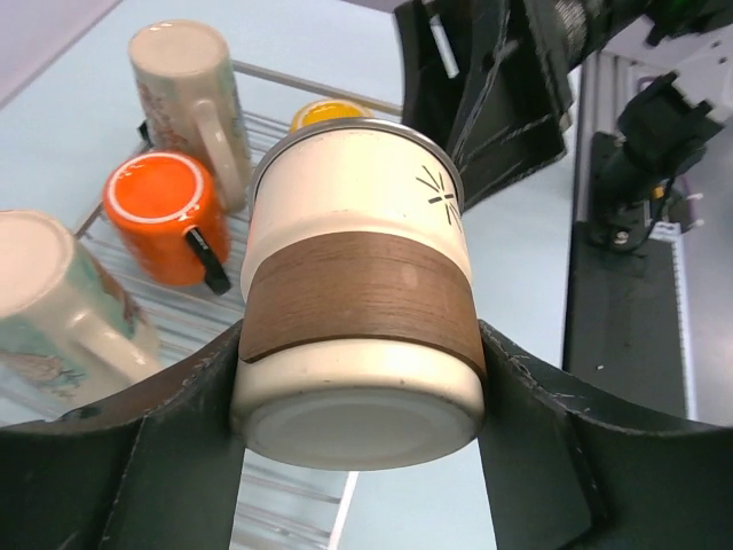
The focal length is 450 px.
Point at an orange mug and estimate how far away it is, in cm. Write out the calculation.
Pixel: (158, 199)
Edges: (145, 153), (186, 285)
Span in the image = sqrt((186 - 145)^2 + (285 - 153)^2) = 138 px
Physical span: about 11.4 cm
Distance from the camera = focal length * physical span / span in the image = 450 * 11.4 / 138 = 37.2 cm
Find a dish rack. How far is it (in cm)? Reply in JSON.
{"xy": [291, 507], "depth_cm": 35.9}
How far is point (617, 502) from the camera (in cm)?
6.2
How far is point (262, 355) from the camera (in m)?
0.101
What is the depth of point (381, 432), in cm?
11.2
